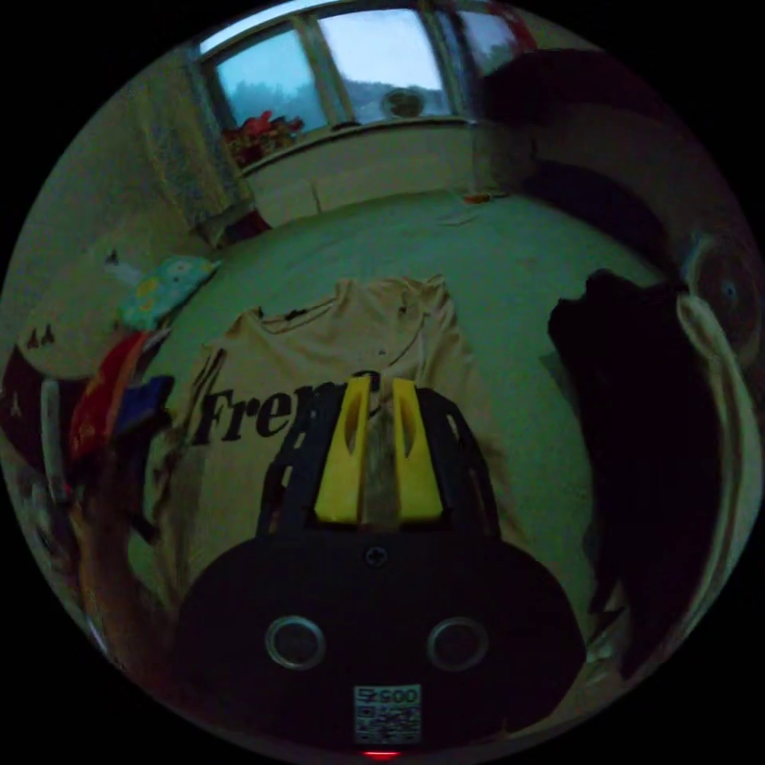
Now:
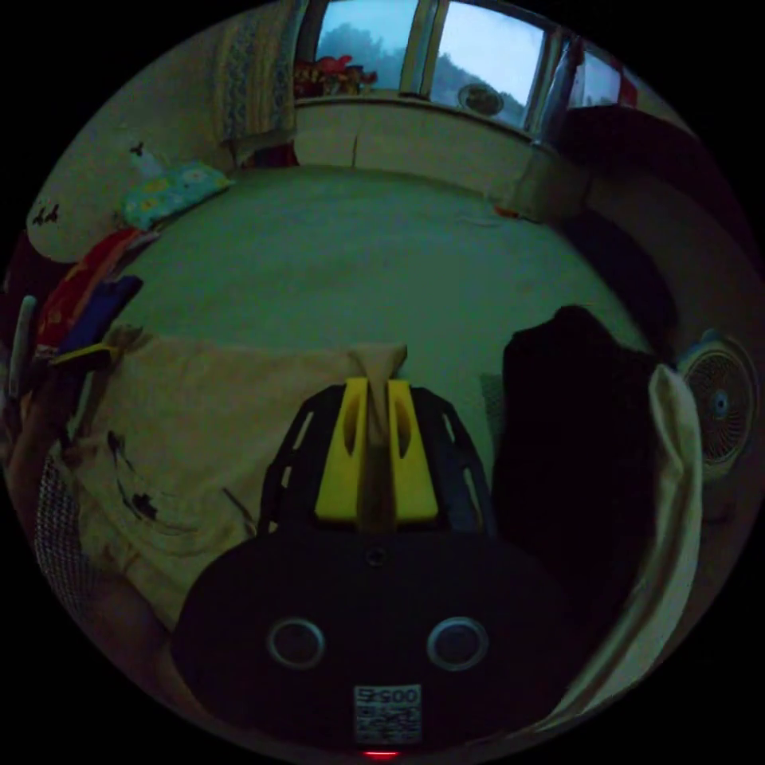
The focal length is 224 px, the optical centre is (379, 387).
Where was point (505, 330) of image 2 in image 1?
[537, 309]
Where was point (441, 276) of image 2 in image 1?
[463, 281]
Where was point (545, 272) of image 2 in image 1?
[539, 240]
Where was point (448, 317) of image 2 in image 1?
[492, 315]
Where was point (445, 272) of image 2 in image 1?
[464, 276]
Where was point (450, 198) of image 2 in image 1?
[420, 206]
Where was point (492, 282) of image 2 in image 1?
[506, 269]
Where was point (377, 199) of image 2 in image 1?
[360, 232]
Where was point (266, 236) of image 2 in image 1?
[279, 298]
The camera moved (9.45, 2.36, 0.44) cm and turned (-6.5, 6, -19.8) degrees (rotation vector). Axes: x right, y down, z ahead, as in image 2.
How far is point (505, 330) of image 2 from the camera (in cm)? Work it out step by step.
Same point in image 1: (537, 309)
Lens distortion: too large to triangulate
Estimated depth ~ 40.6 cm
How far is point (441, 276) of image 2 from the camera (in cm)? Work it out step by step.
Same point in image 1: (463, 281)
Lens distortion: too large to triangulate
Estimated depth ~ 47.5 cm
